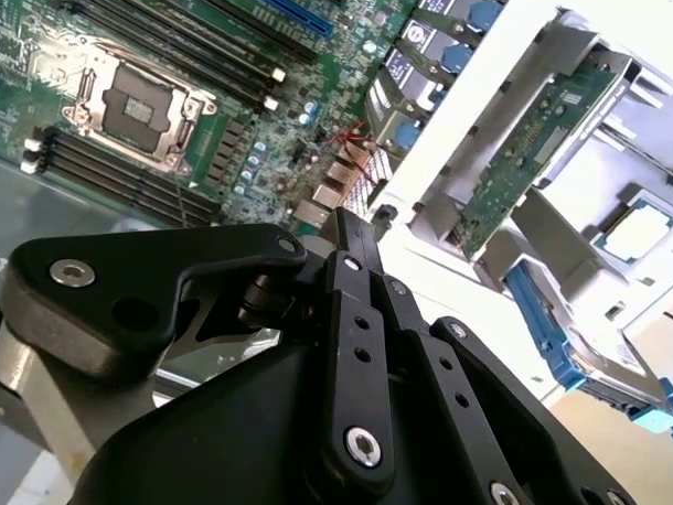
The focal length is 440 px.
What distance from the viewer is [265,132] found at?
0.33 metres

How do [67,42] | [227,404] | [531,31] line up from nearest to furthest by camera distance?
[227,404] → [531,31] → [67,42]

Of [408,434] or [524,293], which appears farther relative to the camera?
[524,293]

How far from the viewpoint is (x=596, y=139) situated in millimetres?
351

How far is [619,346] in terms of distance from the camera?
0.34 m

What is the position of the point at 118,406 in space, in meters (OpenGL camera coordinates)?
(-0.033, -0.023, -0.065)

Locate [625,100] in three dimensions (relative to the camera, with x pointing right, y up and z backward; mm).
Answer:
(223, 117, -335)

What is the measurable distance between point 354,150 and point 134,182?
18.2cm

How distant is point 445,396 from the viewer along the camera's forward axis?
81mm

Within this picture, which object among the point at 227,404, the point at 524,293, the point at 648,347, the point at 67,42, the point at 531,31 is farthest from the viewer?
the point at 648,347

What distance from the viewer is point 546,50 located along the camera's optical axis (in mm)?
317

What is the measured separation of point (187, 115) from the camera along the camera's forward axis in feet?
1.05

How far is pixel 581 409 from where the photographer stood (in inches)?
73.26

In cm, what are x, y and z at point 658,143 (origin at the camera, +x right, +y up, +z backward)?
(26.2, 8.9, -35.5)

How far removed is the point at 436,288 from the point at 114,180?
0.31 metres

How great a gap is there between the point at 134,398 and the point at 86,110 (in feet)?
1.05

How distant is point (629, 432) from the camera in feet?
6.40

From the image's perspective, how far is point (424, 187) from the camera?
0.644ft

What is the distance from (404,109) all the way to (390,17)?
11.4 centimetres

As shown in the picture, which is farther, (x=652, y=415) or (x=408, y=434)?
(x=652, y=415)

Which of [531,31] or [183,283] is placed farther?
[531,31]

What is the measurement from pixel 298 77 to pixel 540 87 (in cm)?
18.0

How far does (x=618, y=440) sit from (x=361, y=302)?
2.42m
